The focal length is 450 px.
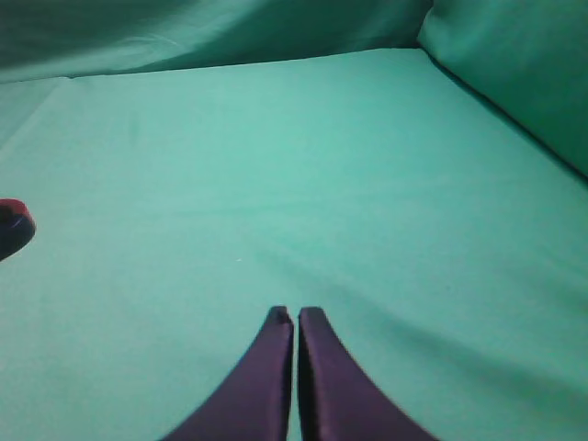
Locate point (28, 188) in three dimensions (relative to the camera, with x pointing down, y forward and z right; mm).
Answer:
(-14, 422, -248)

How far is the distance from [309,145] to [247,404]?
395 millimetres

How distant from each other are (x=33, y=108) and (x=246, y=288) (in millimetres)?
421

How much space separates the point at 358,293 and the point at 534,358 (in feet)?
0.35

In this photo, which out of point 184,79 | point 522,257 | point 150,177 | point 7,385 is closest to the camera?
point 7,385

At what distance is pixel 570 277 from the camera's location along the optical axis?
1.004 feet

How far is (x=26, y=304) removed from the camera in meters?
0.31

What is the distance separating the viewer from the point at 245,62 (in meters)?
0.67

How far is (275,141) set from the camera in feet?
1.53

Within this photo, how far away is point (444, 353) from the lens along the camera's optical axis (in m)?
0.27

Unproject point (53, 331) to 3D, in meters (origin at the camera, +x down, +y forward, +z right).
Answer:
(0.082, 0.292, -0.156)

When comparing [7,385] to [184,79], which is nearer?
[7,385]

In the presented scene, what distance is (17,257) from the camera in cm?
34.8

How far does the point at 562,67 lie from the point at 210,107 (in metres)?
0.36

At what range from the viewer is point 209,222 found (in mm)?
369

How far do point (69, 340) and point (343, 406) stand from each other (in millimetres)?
267

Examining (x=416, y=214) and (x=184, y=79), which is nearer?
(x=416, y=214)

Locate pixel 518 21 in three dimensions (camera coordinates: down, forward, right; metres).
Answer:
(-0.176, 0.440, 0.215)

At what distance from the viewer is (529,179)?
0.39m

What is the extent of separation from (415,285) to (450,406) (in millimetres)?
84

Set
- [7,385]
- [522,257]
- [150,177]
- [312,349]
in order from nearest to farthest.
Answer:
1. [312,349]
2. [7,385]
3. [522,257]
4. [150,177]

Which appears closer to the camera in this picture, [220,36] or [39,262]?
[39,262]

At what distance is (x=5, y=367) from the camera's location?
0.27 m
